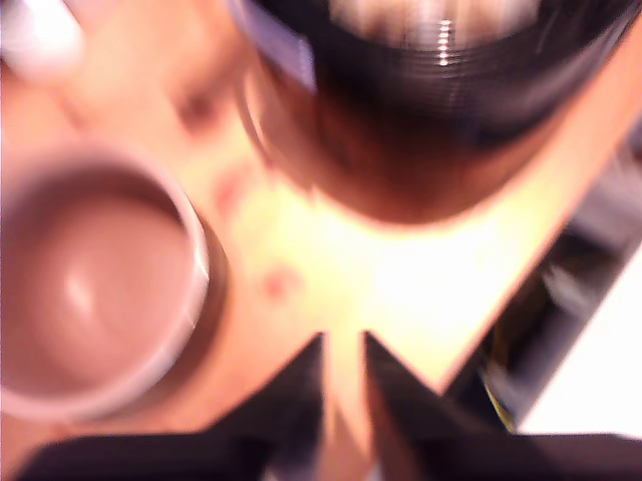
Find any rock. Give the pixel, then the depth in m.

I can't spot any rock.

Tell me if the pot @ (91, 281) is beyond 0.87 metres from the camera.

no

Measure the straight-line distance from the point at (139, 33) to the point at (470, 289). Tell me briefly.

Roughly 0.408 metres.

